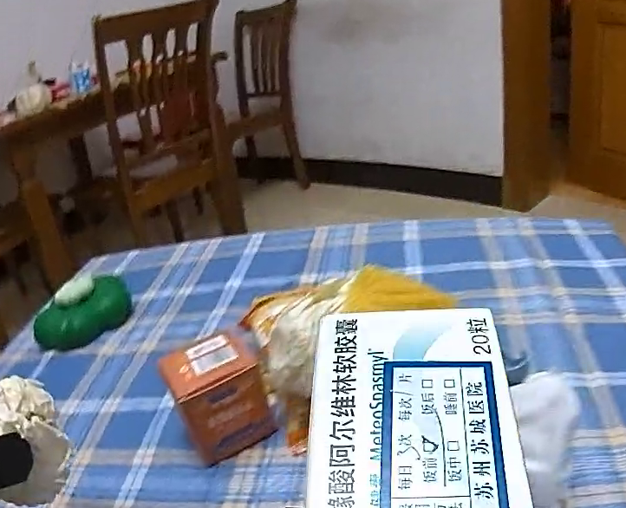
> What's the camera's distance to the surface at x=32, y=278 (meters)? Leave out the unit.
2.292
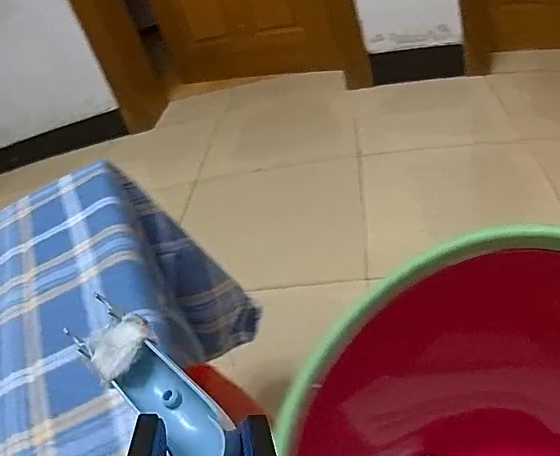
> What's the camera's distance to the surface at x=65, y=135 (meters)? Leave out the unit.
1.993
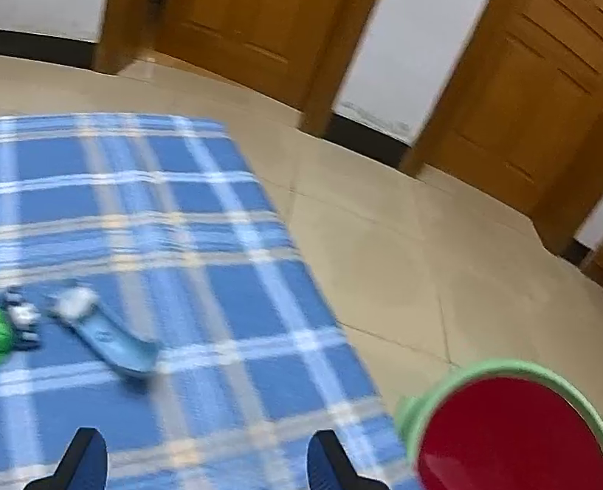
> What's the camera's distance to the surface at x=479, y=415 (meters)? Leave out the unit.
0.371
